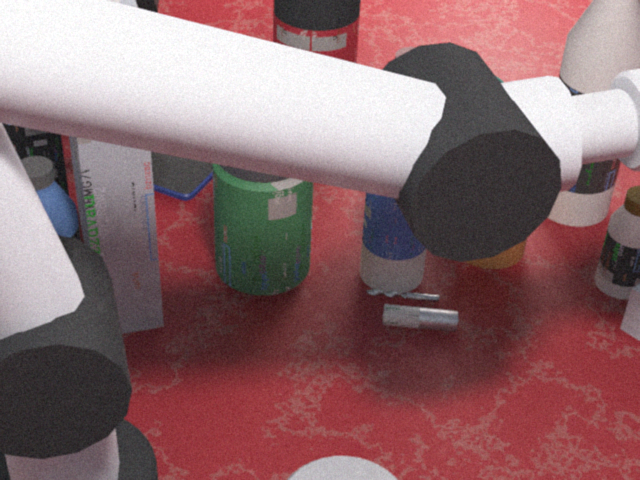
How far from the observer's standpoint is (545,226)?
1.081 metres

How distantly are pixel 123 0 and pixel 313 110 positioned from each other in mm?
240

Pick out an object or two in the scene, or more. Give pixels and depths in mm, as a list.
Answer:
- jar [261,230]: 929 mm

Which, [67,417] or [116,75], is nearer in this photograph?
[116,75]

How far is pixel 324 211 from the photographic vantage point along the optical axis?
1086 millimetres

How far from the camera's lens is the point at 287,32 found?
1070 mm

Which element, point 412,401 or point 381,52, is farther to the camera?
point 381,52

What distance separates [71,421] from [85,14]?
259mm

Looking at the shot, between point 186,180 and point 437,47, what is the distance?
46.0 centimetres

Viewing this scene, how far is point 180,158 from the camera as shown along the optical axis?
3.723 feet

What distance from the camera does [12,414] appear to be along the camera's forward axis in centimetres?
65.2

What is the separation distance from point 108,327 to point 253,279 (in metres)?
0.303

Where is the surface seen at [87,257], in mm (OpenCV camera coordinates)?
(-153, 12, 711)

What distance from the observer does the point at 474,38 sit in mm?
1382

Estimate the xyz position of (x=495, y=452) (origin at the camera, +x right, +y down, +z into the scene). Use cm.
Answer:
(13.9, 16.8, 85.1)

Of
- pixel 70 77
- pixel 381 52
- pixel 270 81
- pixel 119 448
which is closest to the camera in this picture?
pixel 70 77

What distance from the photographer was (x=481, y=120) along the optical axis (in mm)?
635

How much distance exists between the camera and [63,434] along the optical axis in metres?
0.674
